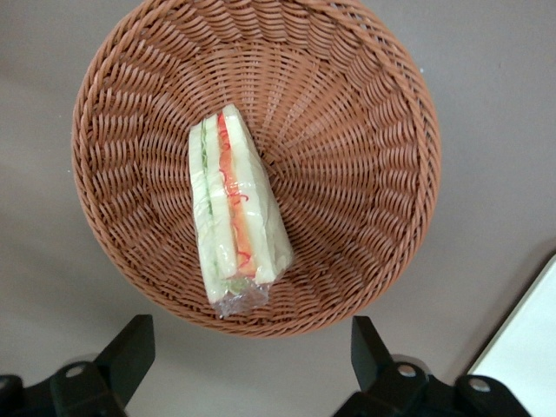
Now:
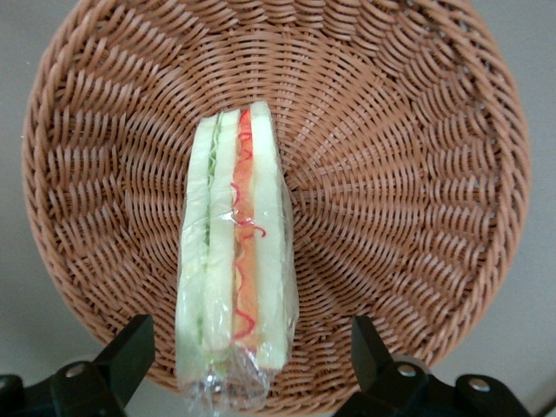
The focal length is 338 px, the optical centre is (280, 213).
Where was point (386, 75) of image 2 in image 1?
[320, 61]
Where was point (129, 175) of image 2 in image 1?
[150, 181]
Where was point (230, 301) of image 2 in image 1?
[233, 246]
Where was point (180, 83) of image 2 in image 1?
[170, 104]
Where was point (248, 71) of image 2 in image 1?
[217, 83]
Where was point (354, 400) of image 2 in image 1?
on the gripper
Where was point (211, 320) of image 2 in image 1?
[221, 259]
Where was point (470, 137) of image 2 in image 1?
[388, 94]
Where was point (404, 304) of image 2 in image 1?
[377, 232]
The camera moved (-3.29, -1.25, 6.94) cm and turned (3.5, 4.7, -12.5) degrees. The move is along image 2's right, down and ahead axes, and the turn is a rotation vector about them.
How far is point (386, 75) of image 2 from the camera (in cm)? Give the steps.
Match in image 1: (320, 61)
Lens distortion: small
With the camera's turn undone = (320, 61) rotated by (-3.5, -4.7, 12.5) degrees = (320, 95)
Parallax in x = 320 - 386 = -66 px
Pixels from centre = 320 - 280 = 40 px
Depth = (focal length × move right - pixels from centre × move ahead) / parallax = (338 × (-3.29) - 40 × 6.94) / (-66) = (-1112.02 - 277.6) / (-66) = -1389.62 / (-66) = 21.1 cm
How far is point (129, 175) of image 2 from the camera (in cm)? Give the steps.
Match in image 1: (150, 181)
Lens distortion: small
With the camera's turn undone = (150, 181) rotated by (-3.5, -4.7, 12.5) degrees = (126, 170)
Parallax in y = 170 - 175 = -5 px, too small to triangulate
Depth ≈ 24.0 cm
